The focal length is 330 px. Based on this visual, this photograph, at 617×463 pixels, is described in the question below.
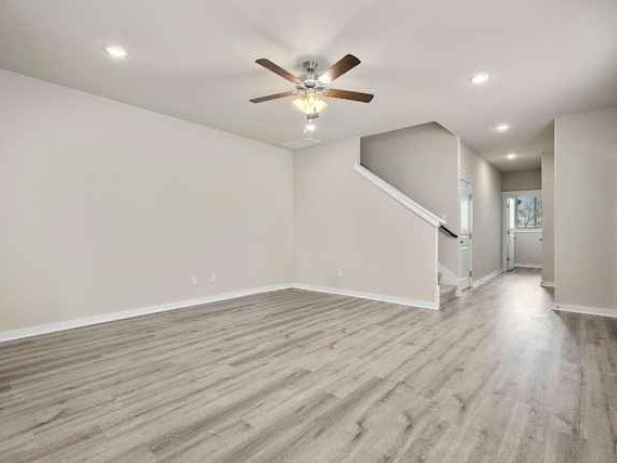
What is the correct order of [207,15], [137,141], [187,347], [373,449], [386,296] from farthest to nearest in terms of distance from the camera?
[386,296], [137,141], [187,347], [207,15], [373,449]

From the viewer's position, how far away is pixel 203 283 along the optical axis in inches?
200

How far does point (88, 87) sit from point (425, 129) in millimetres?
4873

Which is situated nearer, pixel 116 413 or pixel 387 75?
pixel 116 413

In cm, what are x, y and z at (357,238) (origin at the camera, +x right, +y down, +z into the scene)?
(82, 11, 561)

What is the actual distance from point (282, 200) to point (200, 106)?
2.46 meters

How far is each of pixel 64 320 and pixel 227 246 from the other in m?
2.30

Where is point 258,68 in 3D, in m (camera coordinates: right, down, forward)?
(-0.49, -1.59, 3.28)

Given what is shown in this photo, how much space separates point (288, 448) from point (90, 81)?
398 centimetres

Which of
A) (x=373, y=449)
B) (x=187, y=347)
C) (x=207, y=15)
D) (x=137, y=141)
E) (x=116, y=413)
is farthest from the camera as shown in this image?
(x=137, y=141)

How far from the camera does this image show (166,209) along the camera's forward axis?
4636mm

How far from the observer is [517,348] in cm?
313

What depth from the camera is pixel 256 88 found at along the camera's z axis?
3716mm

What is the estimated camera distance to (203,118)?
4.74 m

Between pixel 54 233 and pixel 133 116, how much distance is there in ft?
5.63

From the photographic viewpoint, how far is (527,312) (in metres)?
4.49

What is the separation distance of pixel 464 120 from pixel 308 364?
3989 mm

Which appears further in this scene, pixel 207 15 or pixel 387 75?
pixel 387 75

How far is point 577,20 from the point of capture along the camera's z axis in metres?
2.47

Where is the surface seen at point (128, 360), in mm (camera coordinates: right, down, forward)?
(-1543, 1108, 2878)

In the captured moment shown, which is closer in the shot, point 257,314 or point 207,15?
point 207,15

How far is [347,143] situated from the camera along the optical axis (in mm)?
5731

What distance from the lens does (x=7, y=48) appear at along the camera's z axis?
9.71 ft
